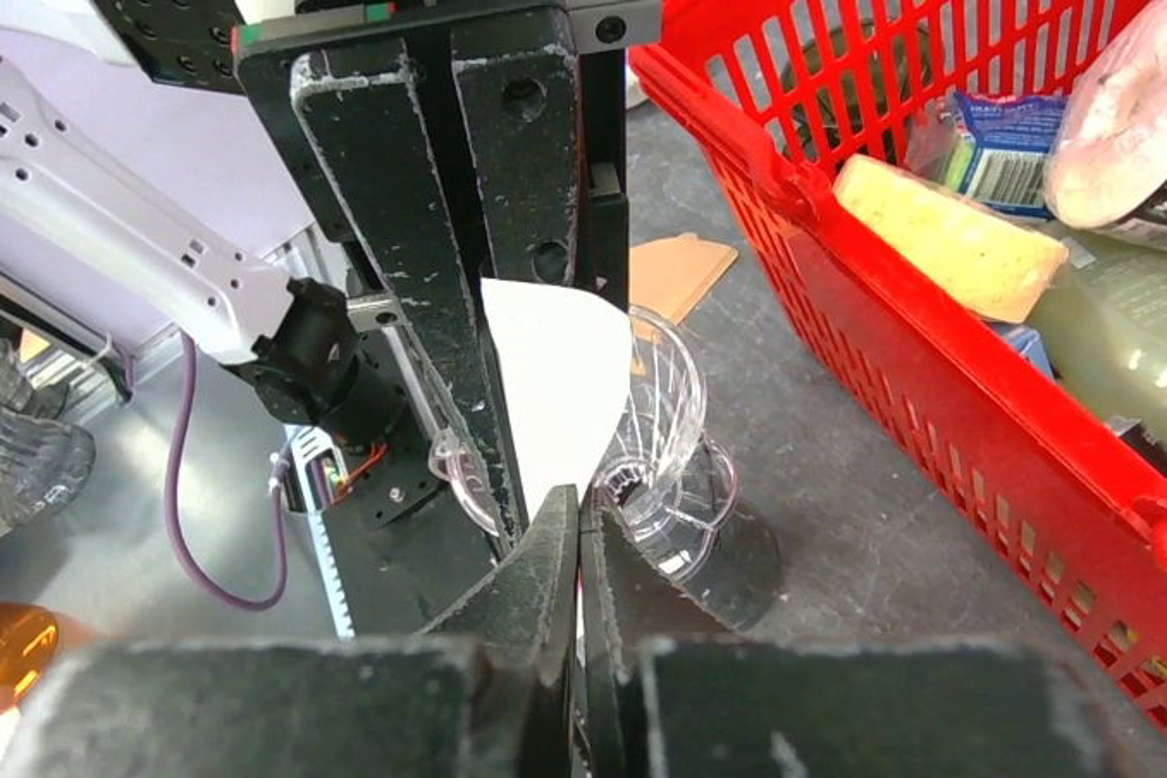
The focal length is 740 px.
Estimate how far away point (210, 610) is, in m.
0.587
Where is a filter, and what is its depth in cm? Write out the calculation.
Location: (560, 379)
Opposite edges: (505, 400), (628, 374)
Span in the image = sqrt((628 - 505)**2 + (400 - 374)**2) = 126 px
Physical span ~ 2.7 cm
Depth = focal length * physical span / span in the image = 740 * 2.7 / 126 = 15.9 cm
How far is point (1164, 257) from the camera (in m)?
0.339
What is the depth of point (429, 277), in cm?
14.8
